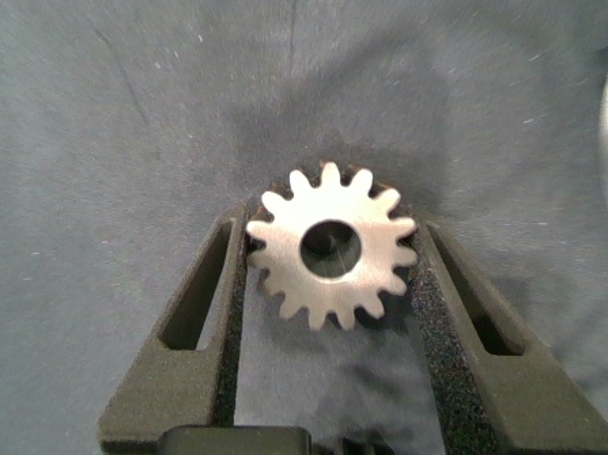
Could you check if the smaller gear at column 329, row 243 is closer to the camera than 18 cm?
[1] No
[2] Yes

[2] Yes

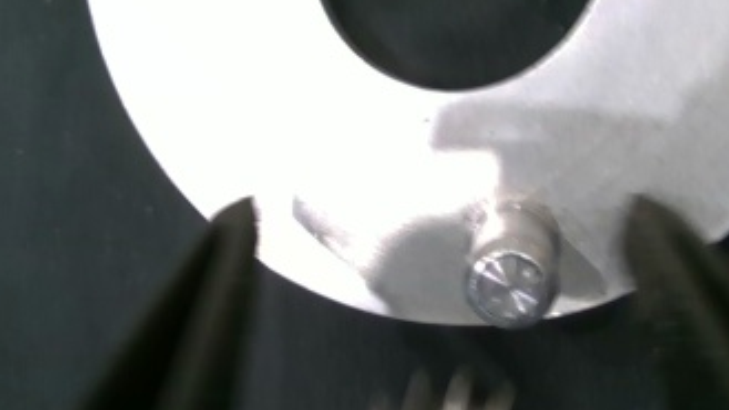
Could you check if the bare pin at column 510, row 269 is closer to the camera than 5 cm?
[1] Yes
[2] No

[2] No

